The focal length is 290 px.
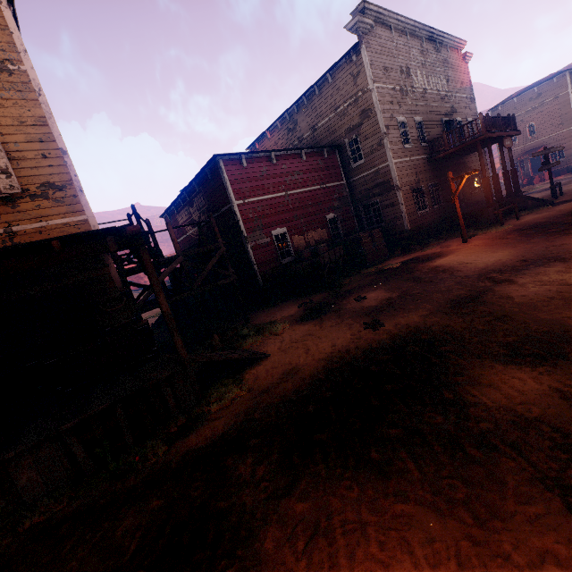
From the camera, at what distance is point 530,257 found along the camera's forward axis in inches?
334

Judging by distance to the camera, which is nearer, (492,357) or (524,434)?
(524,434)

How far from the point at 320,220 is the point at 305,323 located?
8.69 m

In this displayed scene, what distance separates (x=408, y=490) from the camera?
9.11 ft

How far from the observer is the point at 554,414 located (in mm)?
3088

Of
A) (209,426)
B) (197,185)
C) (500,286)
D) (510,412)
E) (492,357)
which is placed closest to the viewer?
(510,412)

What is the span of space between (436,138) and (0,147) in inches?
846

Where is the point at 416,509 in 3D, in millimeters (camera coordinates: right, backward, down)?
(1181, -2580, 2020)

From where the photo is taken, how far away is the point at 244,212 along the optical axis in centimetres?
1334

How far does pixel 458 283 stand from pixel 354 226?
10271mm

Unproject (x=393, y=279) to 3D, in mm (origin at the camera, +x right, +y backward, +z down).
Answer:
(4198, -11148, -261)

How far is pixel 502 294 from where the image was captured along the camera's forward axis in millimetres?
6539

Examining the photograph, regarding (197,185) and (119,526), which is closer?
(119,526)

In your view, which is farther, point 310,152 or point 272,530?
point 310,152

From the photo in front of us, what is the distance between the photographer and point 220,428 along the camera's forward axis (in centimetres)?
480

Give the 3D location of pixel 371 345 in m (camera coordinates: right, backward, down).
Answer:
(1.82, -6.09, 1.27)

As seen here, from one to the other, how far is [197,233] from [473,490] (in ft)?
55.8

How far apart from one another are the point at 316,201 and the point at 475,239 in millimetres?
8097

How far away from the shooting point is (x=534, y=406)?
326 cm

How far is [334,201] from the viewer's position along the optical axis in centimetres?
1694

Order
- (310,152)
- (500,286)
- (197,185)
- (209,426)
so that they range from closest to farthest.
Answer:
(209,426) < (500,286) < (197,185) < (310,152)

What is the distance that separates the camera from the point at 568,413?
305 cm

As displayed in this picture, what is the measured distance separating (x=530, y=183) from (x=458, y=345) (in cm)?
4482
